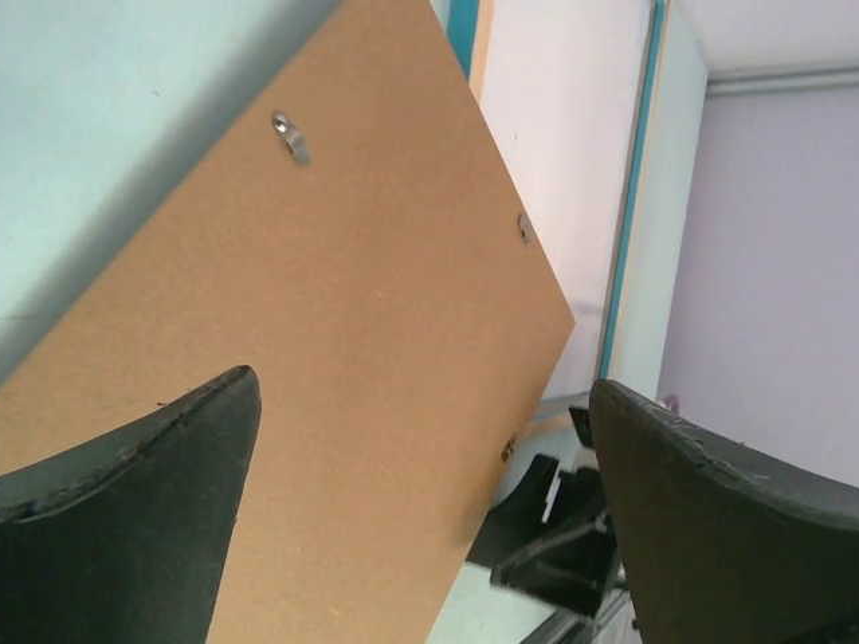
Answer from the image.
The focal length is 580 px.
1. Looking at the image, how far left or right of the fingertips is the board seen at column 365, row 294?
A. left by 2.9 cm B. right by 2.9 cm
A
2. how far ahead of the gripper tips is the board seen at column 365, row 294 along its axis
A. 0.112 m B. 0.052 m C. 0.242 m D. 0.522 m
A
